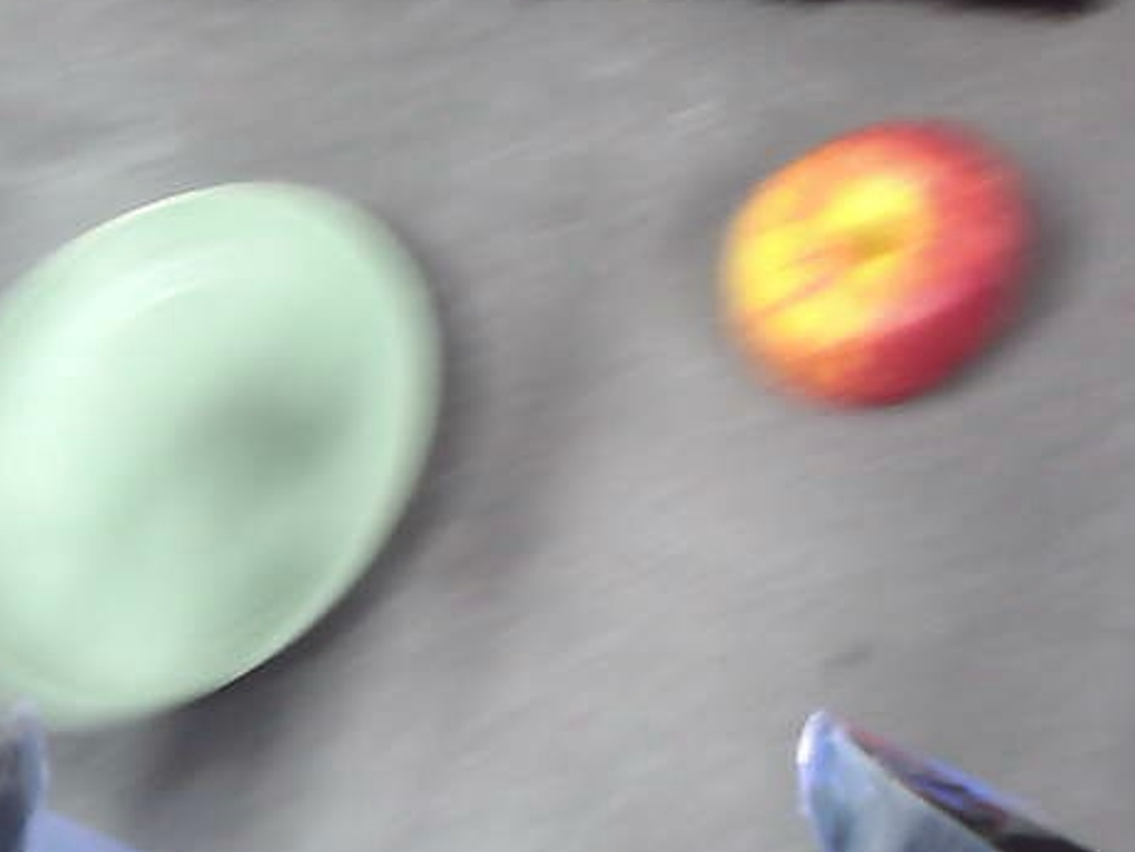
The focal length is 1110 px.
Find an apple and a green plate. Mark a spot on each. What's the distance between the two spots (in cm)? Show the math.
Apple: pixel (872, 257), depth ≈ 28.6 cm
Green plate: pixel (173, 466), depth ≈ 41.5 cm
Difference across the image ≈ 21.5 cm
Depth difference = 41.5 − 28.6 = 12.9 cm
Straight-line distance = √(difference across the image² + depth difference²) = √(21.5² + 12.9²) = 25.1 cm
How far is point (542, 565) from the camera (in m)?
0.353
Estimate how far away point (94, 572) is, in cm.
41.0
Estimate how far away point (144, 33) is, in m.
0.507
